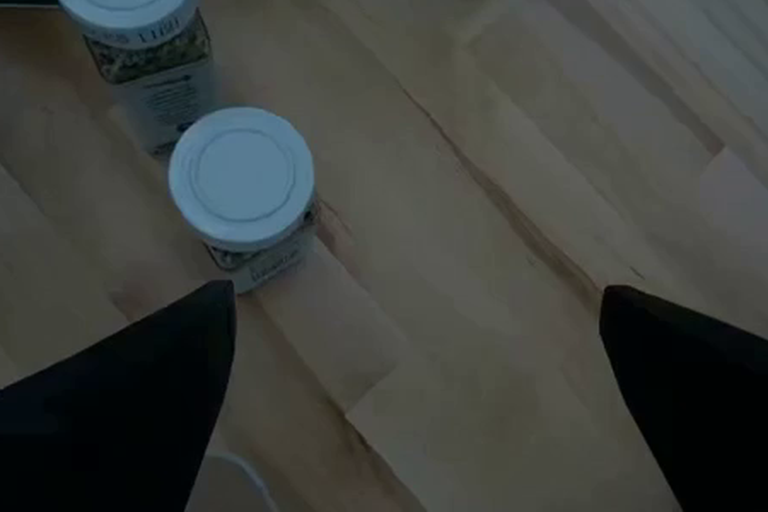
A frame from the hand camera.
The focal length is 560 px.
Query: Is the white-lidded jars located at x=244, y=178 less than 1.5 inches from the gripper's fingertips? Yes or no?
Result: no
